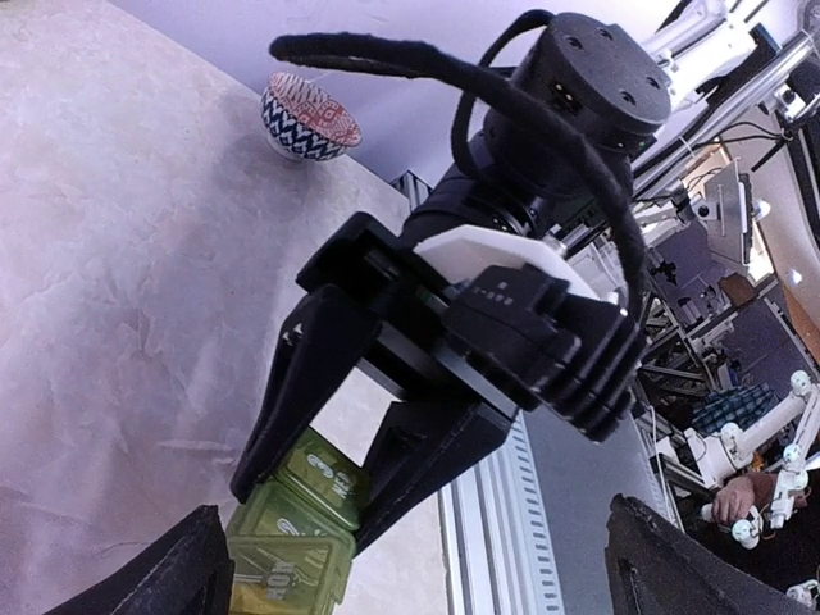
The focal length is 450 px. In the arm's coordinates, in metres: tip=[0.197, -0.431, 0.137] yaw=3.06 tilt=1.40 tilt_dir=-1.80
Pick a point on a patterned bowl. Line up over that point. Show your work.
Patterned bowl: pixel (309, 127)
Going straight down, the gripper lands at: (304, 576)
Offset right in the picture: about -0.060 m
Offset up in the picture: about 0.351 m
Picture right, in the arm's axes = (cos(yaw), sin(yaw)) = (cos(3.06), sin(3.06)) = (-0.997, 0.082)
Picture up, in the arm's axes = (-sin(yaw), cos(yaw)) = (-0.082, -0.997)
Move = offset right * picture right + offset up * picture up = -0.060 * (-0.997, 0.082) + 0.351 * (-0.082, -0.997) = (0.031, -0.355) m
New position = tip + move = (0.197, -0.431) + (0.031, -0.355) = (0.228, -0.786) m
Length of the move = sqrt(0.031^2 + (-0.355)^2) = 0.356 m
Lined up to begin with (within 0.02 m)? 0.356 >= 0.02, so no
